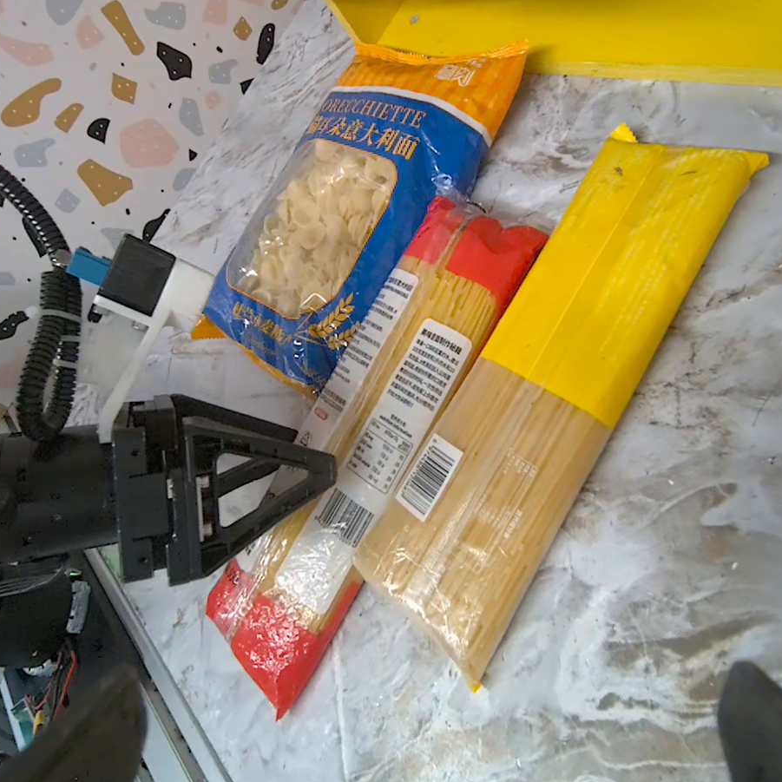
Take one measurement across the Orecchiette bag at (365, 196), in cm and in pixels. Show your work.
Actual size ≈ 23.8 cm
Edge pixels: (264, 363), (450, 57)
Apparent size = √((450 − 264)² + (363 − 57)²) = 358 px
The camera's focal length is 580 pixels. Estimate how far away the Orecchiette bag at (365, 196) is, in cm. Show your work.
Depth = focal length × actual size ÷ apparent size = 580 × 23.8 ÷ 358 = 38.6 cm
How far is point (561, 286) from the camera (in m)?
0.302
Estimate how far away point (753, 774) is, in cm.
8.5
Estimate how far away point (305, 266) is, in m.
0.414
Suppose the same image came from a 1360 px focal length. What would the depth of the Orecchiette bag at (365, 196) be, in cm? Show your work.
Depth = focal length × actual size ÷ apparent size = 1360 × 23.8 ÷ 358 = 90.4 cm
